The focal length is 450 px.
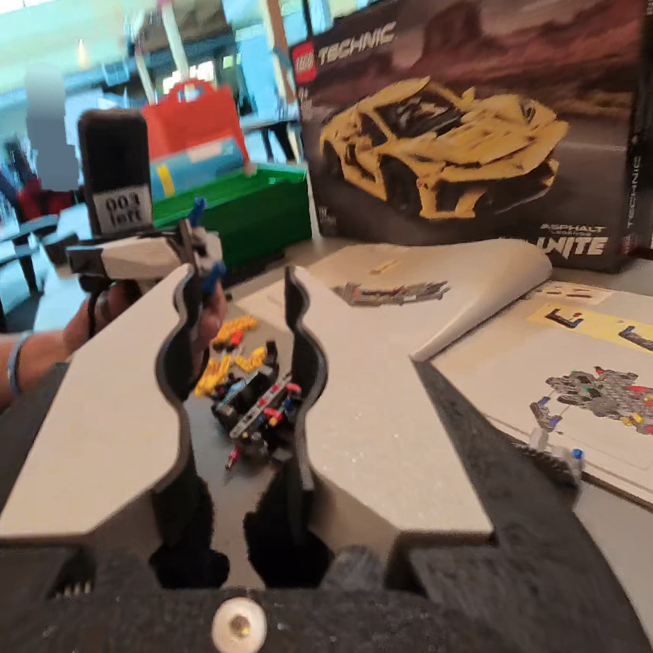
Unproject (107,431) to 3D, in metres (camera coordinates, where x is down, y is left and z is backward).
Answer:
(0.018, 0.039, -0.073)

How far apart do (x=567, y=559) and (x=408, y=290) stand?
0.403 m

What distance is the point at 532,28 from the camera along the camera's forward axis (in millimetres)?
393

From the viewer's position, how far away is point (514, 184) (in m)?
0.462

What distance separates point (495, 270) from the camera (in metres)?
0.424

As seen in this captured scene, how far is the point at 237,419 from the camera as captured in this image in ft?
1.050

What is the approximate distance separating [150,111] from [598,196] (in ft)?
4.432

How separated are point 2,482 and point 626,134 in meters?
0.455

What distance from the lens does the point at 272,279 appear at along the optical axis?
59.4 centimetres

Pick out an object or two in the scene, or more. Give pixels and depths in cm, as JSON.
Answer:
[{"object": "partly built chassis", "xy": [260, 410], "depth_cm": 31.2}]

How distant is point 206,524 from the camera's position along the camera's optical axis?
0.260 meters

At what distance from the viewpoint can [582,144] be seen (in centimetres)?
41.0

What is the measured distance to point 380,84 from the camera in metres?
0.513

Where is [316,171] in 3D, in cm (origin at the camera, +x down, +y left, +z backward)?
(-22.1, 2.3, -64.6)
